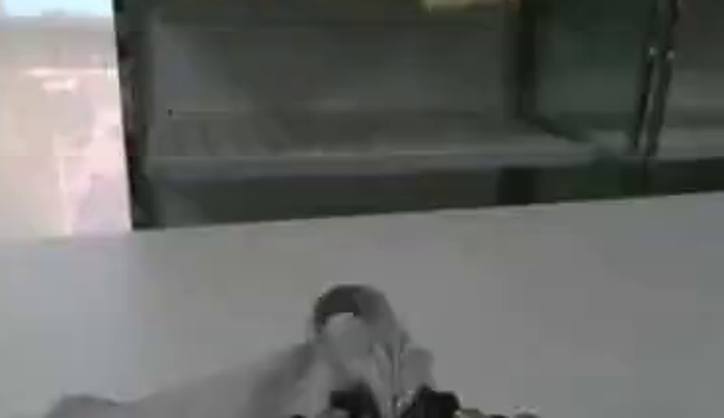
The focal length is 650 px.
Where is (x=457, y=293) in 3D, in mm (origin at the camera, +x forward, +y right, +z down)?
(489, 73, 65)

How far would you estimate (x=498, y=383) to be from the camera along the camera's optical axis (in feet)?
1.216

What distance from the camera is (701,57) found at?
6.061ft

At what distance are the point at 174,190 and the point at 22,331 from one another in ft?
3.581

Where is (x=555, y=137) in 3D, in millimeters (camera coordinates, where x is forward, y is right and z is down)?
(1429, 424, -155)

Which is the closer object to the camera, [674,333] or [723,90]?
[674,333]

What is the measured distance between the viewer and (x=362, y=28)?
1.526 meters

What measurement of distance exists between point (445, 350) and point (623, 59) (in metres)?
1.070

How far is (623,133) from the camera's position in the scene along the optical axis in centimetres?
130.4

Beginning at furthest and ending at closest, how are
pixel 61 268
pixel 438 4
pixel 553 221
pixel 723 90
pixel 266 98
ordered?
pixel 723 90
pixel 266 98
pixel 438 4
pixel 553 221
pixel 61 268

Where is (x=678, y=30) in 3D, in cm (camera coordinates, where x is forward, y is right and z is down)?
(121.9, 58.9, -33.1)

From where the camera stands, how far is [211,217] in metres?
1.518

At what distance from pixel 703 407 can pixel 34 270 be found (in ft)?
1.560

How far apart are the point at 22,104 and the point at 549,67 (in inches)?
49.59

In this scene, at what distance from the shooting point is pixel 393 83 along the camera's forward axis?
158.7 centimetres

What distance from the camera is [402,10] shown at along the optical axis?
1.544m

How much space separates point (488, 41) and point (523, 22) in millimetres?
95

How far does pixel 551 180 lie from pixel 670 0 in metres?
0.478

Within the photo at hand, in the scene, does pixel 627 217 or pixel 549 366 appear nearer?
pixel 549 366

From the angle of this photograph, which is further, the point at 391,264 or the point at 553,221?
the point at 553,221

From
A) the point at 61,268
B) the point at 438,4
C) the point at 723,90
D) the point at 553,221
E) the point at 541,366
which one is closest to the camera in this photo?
the point at 541,366

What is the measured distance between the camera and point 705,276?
1.769 ft

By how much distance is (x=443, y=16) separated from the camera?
157.7 centimetres
